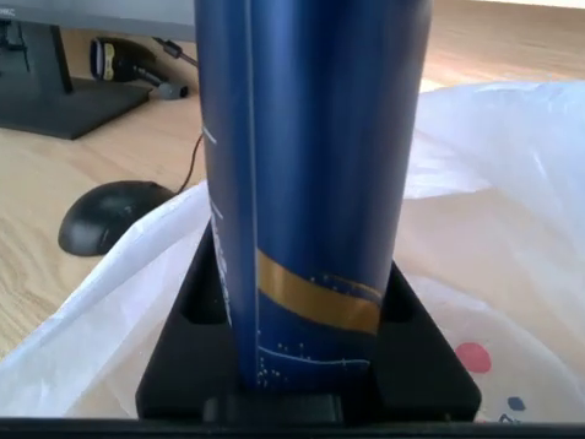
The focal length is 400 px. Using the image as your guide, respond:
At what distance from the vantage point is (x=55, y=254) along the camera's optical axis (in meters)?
0.277

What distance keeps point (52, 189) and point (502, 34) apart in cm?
41.6

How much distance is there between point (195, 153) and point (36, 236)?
0.187 m

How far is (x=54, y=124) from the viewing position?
44.8 centimetres

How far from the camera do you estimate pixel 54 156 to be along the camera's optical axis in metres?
0.404

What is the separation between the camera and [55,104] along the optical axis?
490mm

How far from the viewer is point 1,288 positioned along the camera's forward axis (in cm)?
24.1

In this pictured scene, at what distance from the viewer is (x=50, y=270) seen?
0.863ft

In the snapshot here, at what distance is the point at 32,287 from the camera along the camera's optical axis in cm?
24.6

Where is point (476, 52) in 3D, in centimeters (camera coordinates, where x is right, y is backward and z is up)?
(16.0, -36.3, 14.7)

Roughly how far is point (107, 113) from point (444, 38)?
1.274 ft

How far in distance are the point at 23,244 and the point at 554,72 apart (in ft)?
1.447

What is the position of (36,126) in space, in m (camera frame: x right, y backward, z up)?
(-0.300, -0.438, 0.109)

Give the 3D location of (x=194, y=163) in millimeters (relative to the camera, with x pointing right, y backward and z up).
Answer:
(-105, -415, 59)

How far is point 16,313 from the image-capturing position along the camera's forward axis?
0.226m

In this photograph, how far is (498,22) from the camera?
1.129 ft
